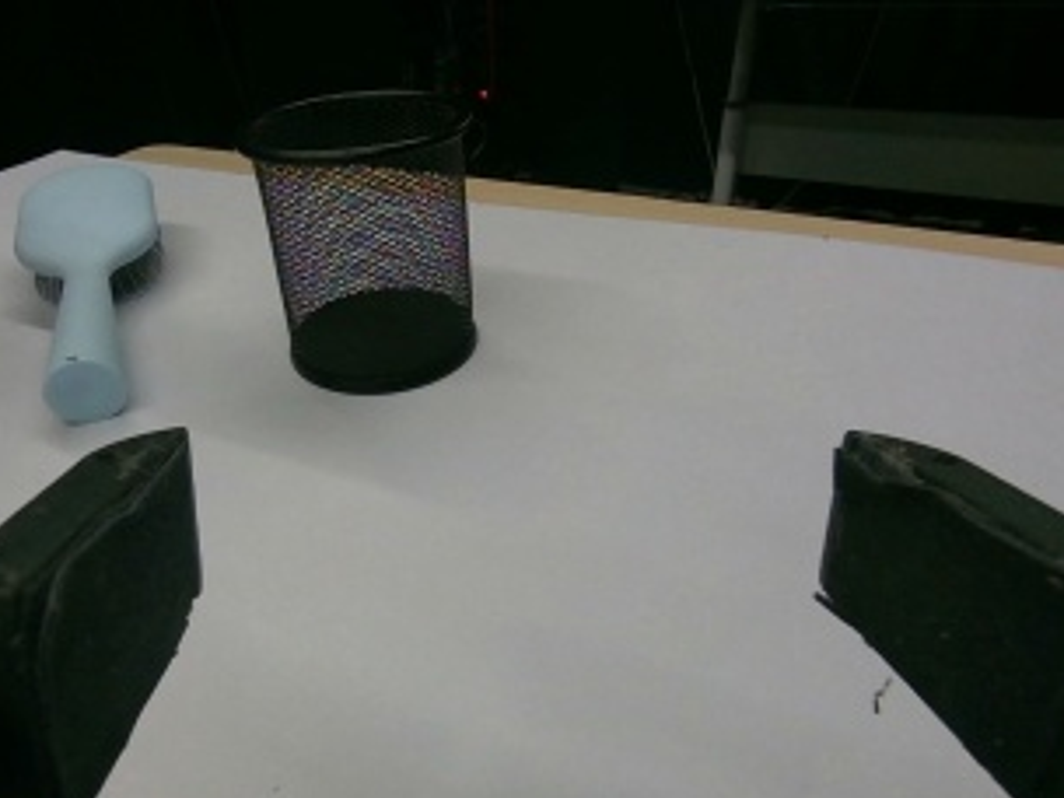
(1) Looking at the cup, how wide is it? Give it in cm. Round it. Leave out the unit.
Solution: 8
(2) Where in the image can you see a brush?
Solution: (85, 264)
